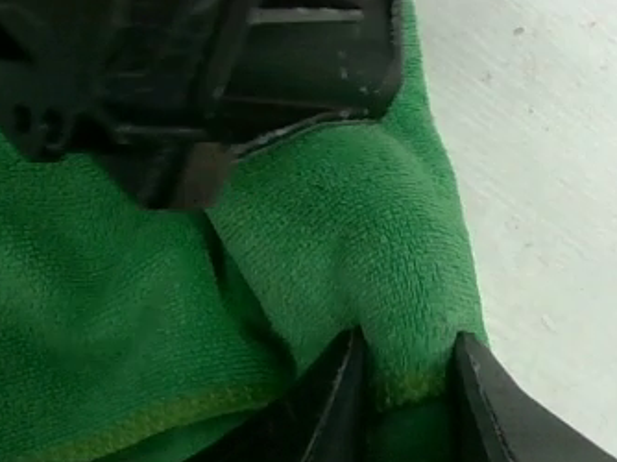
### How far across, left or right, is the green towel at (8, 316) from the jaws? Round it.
8 centimeters to the left, roughly.

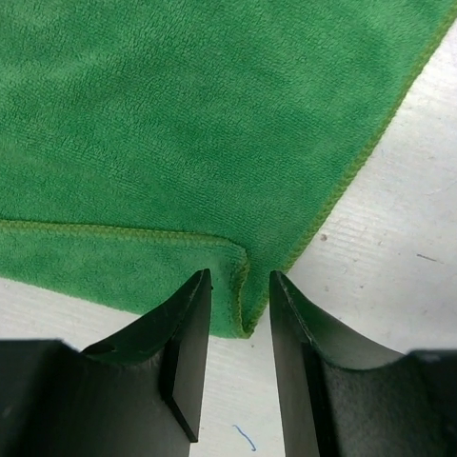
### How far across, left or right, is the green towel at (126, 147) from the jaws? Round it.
5 centimeters to the left, roughly.

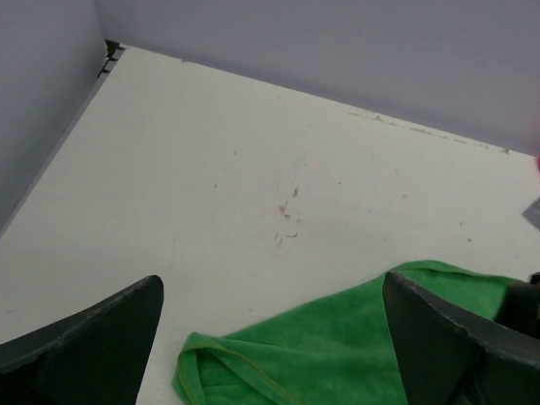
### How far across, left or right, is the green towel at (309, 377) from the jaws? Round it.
2 centimeters to the right, roughly.

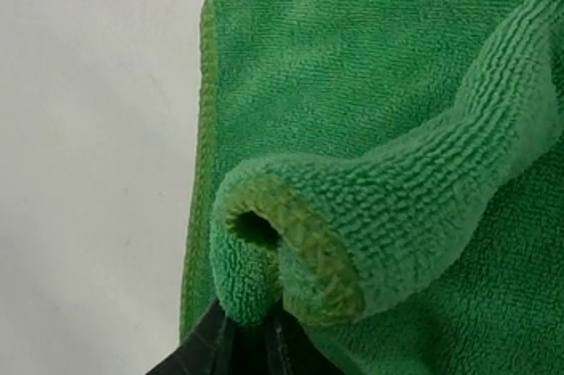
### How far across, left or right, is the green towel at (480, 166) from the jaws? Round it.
4 centimeters to the right, roughly.

